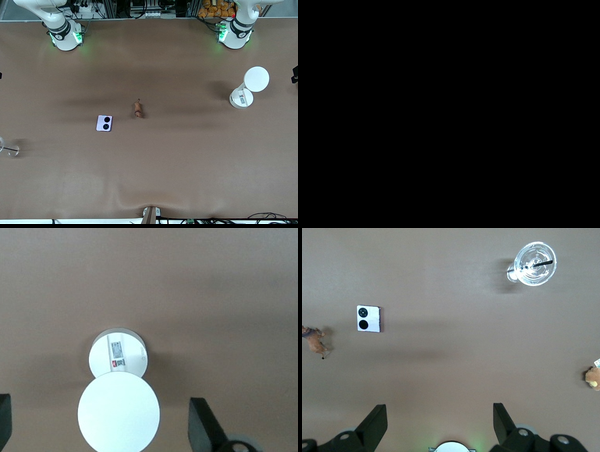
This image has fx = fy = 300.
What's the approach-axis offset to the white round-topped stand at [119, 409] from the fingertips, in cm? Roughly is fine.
26 cm
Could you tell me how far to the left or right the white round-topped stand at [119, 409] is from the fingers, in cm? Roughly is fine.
right 1 cm
